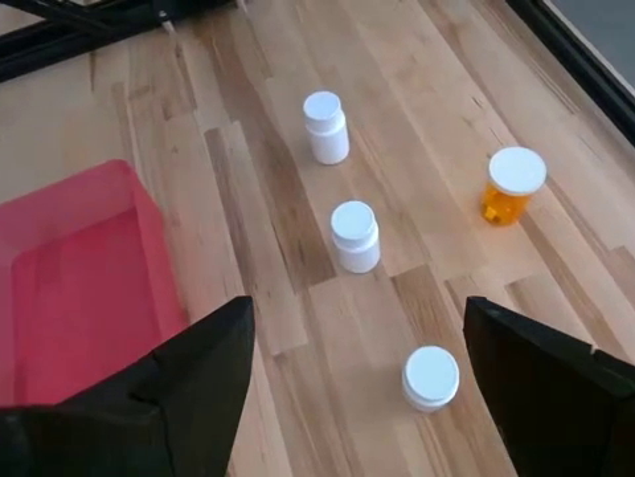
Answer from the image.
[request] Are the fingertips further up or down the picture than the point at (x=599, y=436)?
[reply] up
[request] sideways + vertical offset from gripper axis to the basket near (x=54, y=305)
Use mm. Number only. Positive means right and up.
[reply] (-285, -159)
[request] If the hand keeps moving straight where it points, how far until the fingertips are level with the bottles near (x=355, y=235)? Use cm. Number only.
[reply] 22.6
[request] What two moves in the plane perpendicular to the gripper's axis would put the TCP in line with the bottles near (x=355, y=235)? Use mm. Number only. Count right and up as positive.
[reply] (12, -62)
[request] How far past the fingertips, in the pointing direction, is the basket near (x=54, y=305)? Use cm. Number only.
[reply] 28.3
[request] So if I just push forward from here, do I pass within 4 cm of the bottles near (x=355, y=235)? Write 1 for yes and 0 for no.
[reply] 0
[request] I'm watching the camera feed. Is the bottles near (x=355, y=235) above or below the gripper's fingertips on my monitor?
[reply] above
